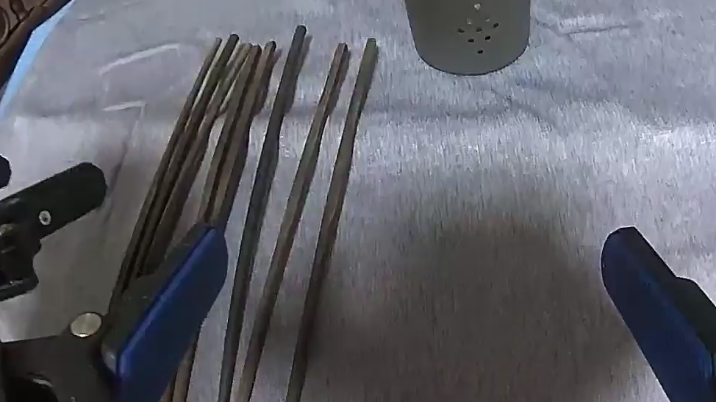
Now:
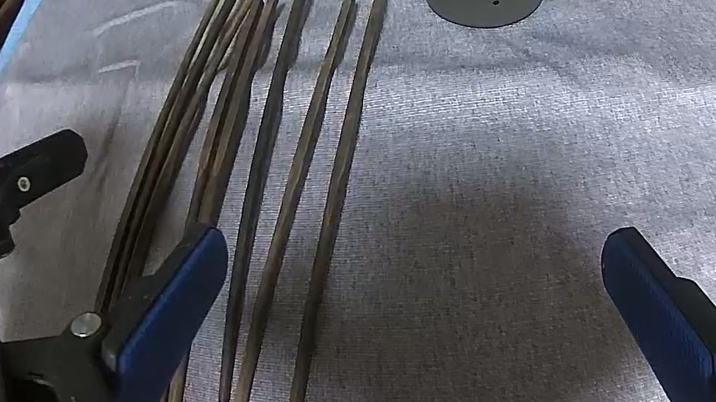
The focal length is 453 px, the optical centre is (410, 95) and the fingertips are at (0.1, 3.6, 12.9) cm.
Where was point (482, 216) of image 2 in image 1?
[463, 259]
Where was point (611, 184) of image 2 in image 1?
[587, 226]
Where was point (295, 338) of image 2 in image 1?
[288, 367]
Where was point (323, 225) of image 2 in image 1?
[315, 262]
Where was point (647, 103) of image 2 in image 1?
[624, 146]
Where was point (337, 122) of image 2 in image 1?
[329, 166]
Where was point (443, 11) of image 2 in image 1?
[431, 59]
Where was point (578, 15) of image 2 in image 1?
[561, 61]
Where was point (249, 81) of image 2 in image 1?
[247, 126]
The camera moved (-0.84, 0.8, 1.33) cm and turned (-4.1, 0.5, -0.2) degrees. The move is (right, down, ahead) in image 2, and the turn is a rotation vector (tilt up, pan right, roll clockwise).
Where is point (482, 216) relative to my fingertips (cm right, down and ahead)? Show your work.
Same point in image 1: (463, 259)
Lens distortion: small
Without the rotation = (463, 259) rotated by (4.1, -0.5, 0.2) degrees = (457, 223)
Shift in x = 457 - 482 = -25 px
Pixels from centre = 457 - 410 = 47 px
Depth = (focal length * move right - pixels from centre * move ahead) / shift = (453 * (-0.84) - 47 * 1.33) / (-25) = (-380.52 - 62.51) / (-25) = -443.03 / (-25) = 17.7 cm
Right of the camera ≈ 2.9 cm
Down from the camera ≈ 4.9 cm
Offset = (right, down, depth) - fingertips = (2.9, 4.9, 17.7) - (0.1, 3.6, 12.9) = (2.8, 1.3, 4.8) cm
Is that point where the fingertips would close? no
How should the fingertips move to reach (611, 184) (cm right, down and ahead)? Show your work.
Same point in image 1: (587, 226)
Lens distortion: large, but it mostly cancels out here
Without the rotation = (587, 226) rotated by (4.1, -0.5, 0.2) degrees = (579, 192)
Shift in x = 579 - 611 = -32 px
Pixels from centre = 579 - 410 = 169 px
Depth = (focal length * move right - pixels from centre * move ahead) / shift = (453 * (-0.84) - 169 * 1.33) / (-32) = (-380.52 - 224.77) / (-32) = -605.29 / (-32) = 18.9 cm
Right of the camera ≈ 9.1 cm
Down from the camera ≈ 4.1 cm
Offset = (right, down, depth) - fingertips = (9.1, 4.1, 18.9) - (0.1, 3.6, 12.9) = (9.0, 0.5, 6.0) cm
Is that point where the fingertips would close? no
